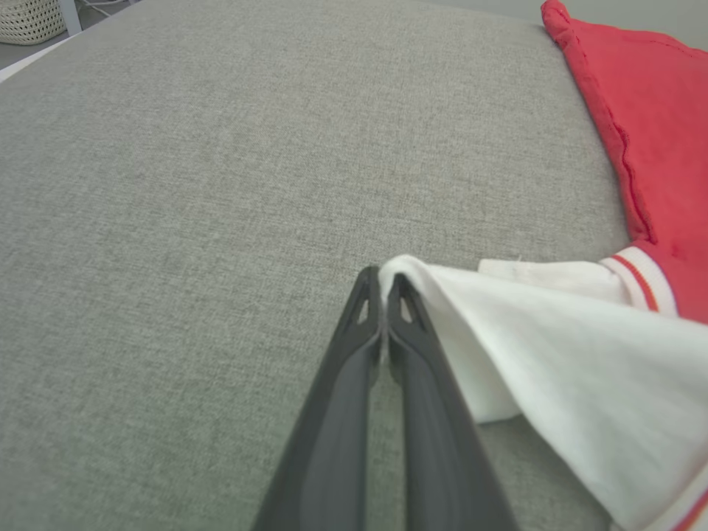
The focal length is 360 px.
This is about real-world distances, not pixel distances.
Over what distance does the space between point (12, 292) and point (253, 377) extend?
9.6 centimetres

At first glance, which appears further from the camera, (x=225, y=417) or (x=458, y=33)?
(x=458, y=33)

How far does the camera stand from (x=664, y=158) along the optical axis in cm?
17.1

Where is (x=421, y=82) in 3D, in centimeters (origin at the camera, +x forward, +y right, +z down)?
(21.1, 4.1, -11.0)

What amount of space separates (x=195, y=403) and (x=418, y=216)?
107 millimetres

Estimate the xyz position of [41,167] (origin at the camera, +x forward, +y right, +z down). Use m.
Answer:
(0.167, -0.145, -0.046)

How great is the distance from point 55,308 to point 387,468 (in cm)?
12.5

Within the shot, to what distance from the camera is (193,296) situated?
13.2 centimetres

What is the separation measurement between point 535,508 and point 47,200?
0.215m

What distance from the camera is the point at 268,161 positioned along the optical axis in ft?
0.553

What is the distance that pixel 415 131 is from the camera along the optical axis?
184 mm

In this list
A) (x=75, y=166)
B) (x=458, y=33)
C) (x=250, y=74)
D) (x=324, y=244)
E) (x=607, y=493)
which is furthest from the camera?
(x=458, y=33)

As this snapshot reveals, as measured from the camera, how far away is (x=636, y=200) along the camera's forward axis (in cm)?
15.1

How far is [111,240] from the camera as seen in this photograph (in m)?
0.144

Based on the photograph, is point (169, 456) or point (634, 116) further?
point (634, 116)

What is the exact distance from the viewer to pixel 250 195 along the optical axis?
0.157 metres

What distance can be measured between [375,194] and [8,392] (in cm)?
14.6

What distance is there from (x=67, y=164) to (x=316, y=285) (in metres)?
0.135

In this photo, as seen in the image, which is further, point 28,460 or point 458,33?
point 458,33

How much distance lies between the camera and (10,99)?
0.676 ft

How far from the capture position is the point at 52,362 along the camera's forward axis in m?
0.119

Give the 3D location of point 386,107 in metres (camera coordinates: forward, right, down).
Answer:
(0.195, 0.018, -0.087)

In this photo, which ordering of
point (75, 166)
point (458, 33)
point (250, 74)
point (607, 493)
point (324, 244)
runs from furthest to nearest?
point (458, 33)
point (250, 74)
point (75, 166)
point (324, 244)
point (607, 493)
